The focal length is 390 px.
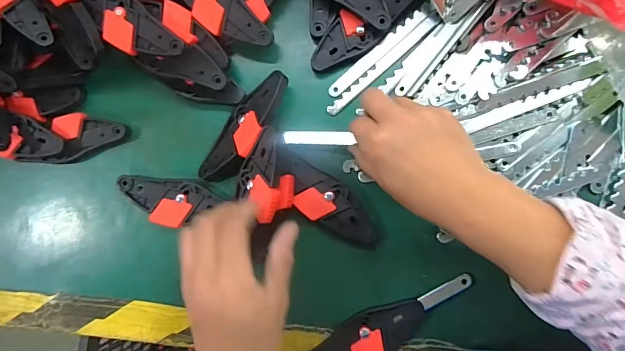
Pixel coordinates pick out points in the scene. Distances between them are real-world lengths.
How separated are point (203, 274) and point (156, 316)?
151mm

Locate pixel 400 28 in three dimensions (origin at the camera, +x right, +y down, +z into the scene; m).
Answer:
(0.088, -0.146, 0.382)

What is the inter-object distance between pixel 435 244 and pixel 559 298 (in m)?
0.125

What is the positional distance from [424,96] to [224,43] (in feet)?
0.677

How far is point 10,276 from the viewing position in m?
0.408

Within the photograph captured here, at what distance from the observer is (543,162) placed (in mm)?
355

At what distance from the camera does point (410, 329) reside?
1.178 feet

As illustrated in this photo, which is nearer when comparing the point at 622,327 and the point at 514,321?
the point at 622,327

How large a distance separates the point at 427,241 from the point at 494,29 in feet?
0.673

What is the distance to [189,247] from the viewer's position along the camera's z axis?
30.0cm

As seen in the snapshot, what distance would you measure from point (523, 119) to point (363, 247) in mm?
192

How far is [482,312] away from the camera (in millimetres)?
356

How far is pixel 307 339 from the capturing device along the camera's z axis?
36.9 cm

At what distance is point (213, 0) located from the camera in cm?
36.9

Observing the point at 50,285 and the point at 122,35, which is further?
the point at 50,285

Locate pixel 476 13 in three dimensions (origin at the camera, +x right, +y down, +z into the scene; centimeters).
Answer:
(15.0, -14.8, 35.3)

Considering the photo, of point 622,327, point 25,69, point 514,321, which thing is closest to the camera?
point 622,327

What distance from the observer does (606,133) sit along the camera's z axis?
1.164 feet

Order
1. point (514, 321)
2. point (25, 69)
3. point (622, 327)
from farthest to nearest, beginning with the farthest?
point (25, 69) → point (514, 321) → point (622, 327)

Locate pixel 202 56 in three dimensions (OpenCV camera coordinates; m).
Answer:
(-0.106, -0.114, 0.368)

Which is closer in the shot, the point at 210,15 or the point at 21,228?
the point at 210,15

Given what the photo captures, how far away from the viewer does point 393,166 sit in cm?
28.1

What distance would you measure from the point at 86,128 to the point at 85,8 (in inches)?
4.68
